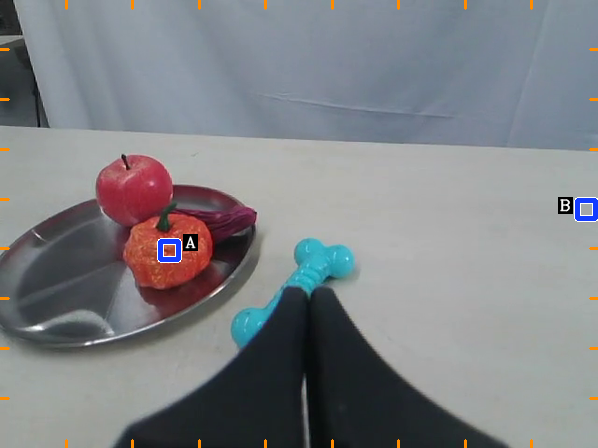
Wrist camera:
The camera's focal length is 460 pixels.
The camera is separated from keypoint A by 16.1 inches.
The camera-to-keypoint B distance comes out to 19.2 inches.
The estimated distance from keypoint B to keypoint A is 16.8 inches.
